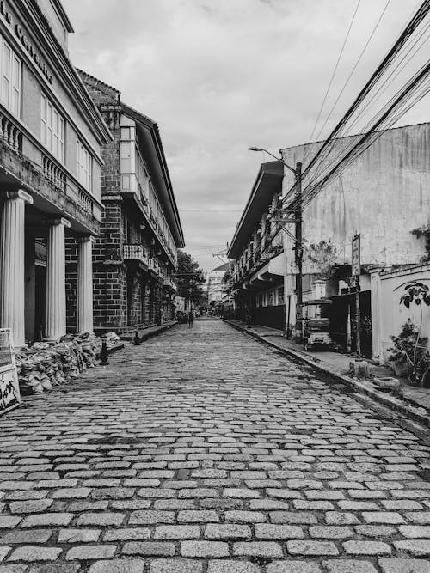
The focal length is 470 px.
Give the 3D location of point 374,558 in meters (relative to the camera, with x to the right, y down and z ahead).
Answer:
(0.89, 1.52, 2.65)

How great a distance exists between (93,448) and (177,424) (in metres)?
1.21

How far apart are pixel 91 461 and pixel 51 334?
29.7 feet

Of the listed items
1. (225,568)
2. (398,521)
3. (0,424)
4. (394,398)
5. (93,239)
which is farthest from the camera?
(93,239)

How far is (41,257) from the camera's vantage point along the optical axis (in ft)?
60.2

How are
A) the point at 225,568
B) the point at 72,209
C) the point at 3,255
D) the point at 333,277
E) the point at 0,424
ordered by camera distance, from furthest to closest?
the point at 333,277
the point at 72,209
the point at 3,255
the point at 0,424
the point at 225,568

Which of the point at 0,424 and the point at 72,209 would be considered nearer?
the point at 0,424

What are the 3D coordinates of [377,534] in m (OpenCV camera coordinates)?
(1.00, 1.53, 2.92)

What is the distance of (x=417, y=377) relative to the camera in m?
7.96

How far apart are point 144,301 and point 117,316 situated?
8465 millimetres

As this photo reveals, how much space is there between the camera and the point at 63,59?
500 inches

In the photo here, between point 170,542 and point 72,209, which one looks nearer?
point 170,542

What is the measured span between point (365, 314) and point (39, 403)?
8.74m

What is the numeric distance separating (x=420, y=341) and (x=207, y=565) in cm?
720

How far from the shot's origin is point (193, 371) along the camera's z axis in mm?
10695

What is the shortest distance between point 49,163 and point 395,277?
28.6ft

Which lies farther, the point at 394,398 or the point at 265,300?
the point at 265,300

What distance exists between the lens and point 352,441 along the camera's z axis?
16.5 ft

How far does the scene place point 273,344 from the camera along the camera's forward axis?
1847 centimetres

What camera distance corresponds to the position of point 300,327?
18.9m

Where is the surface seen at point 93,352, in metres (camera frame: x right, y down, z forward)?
(-3.13, 1.70, 12.20)

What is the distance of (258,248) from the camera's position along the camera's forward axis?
35.2 m

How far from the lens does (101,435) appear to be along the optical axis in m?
5.27
